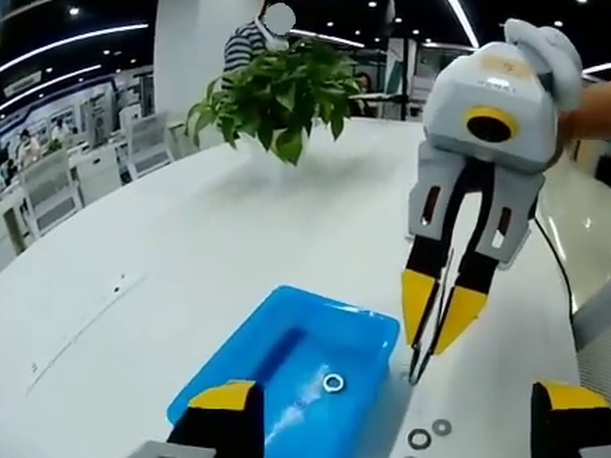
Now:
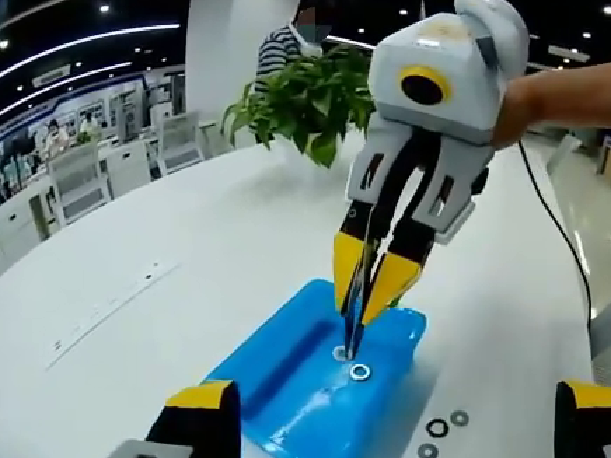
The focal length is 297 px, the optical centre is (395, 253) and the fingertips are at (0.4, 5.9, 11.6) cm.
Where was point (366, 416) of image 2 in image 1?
[344, 431]
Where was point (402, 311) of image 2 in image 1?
[374, 317]
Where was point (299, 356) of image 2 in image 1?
[270, 367]
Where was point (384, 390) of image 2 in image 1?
[362, 402]
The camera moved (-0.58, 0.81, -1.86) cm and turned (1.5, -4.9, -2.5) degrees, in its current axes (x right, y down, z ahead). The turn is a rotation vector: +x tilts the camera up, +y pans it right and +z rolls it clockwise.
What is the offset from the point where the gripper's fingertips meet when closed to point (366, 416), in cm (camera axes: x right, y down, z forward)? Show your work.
In image 1: (344, 431)
Lens distortion: too large to triangulate
Depth by eye: about 17.4 cm
Right of the camera: about -1.9 cm
Down from the camera: about 10.8 cm
Offset = (right, down, depth) - fingertips = (-1.9, 10.8, 17.4) - (0.4, 5.9, 11.6) = (-2.3, 4.9, 5.8) cm
Between the fingers? no
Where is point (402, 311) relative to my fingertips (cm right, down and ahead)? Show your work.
In image 1: (374, 317)
Lens distortion: small
Without the rotation = (374, 317) rotated by (-1.5, 4.9, 2.5) degrees = (396, 325)
Parallax in y = 325 - 311 = 14 px
Pixels from centre = 325 - 253 = 72 px
Depth = (focal length * move down - pixels from centre * move ahead) / parallax = (297 * 0.81 - 72 * (-1.86)) / 14 = (240.57 - (-133.92)) / 14 = 374.49 / 14 = 26.7 cm
Right of the camera = (x - centre x) * depth / focal length = (402 - 395) * 26.7 / 297 = 0.6 cm
Down from the camera = (y - centre y) * depth / focal length = (311 - 253) * 26.7 / 297 = 5.2 cm
Offset = (right, down, depth) - fingertips = (0.6, 5.2, 26.7) - (0.4, 5.9, 11.6) = (0.2, -0.7, 15.1) cm
Between the fingers? no
